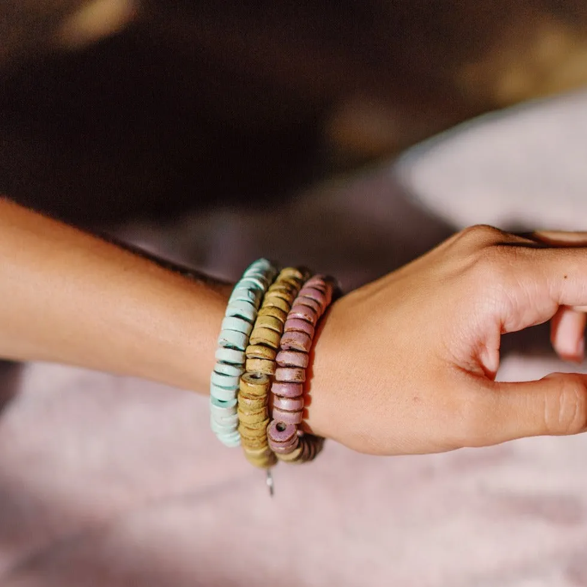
What's the distance from my viewpoint to the beaded bracelet strand at pixel (264, 368) in cm? Answer in a sentence.
Along the camera's viewing axis, the beaded bracelet strand at pixel (264, 368) is 29.6 cm out.
Tell me the distance from the camera to point (86, 323). (in cm) Answer in a sentence.
Seen from the camera, point (86, 323) lies at a depth of 32.1 cm.
How far into the scene is the pink beaded bracelet at pixel (296, 374), counting from the camera in cm? Answer in a sentence.
The estimated depth of the pink beaded bracelet at pixel (296, 374) from the camera is 29.5 cm.
100 cm — is point (96, 163) closer than that to the camera?
yes
In this picture, how far from the camera is point (83, 18) in cm? Answer in a sentence.
Point (83, 18) appears at a camera distance of 33.6 cm.
how far apart the pink beaded bracelet at pixel (296, 374) and point (96, 163)
(in cm) Answer in a sentence.
As the crow flies, the pink beaded bracelet at pixel (296, 374) to point (96, 163) is 15.3 cm.
For this image, determine the depth of point (362, 41). (in cm) Answer in a sentence.
The camera is separated from point (362, 41) by 38.4 cm.
